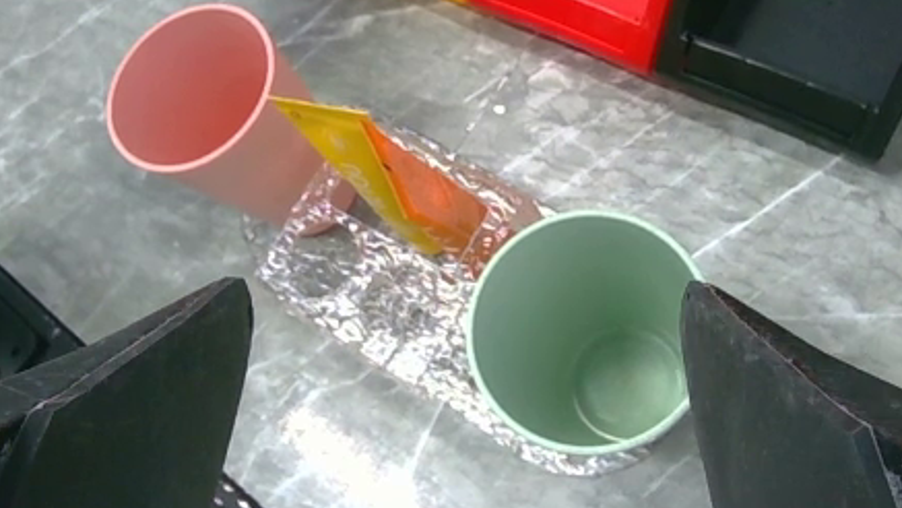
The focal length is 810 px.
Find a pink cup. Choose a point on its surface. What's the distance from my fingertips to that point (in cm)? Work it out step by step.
Where the fingertips would meet: pixel (460, 300), depth ≈ 14.9 cm
Pink cup: pixel (192, 116), depth ≈ 42.4 cm
Ahead = object depth - fingertip depth = 42.4 - 14.9 = 27.5 cm
Right of the fingertips ≈ -15.0 cm
Down from the fingertips ≈ -6.2 cm
Total distance = sqrt(ahead^2 + right^2 + down^2) = sqrt(27.5^2 + (-15.0)^2 + (-6.2)^2) = 31.9 cm
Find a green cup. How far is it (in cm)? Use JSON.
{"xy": [572, 323], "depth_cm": 37.4}
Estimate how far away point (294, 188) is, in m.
0.417
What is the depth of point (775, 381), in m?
0.098
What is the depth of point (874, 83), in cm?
41.8
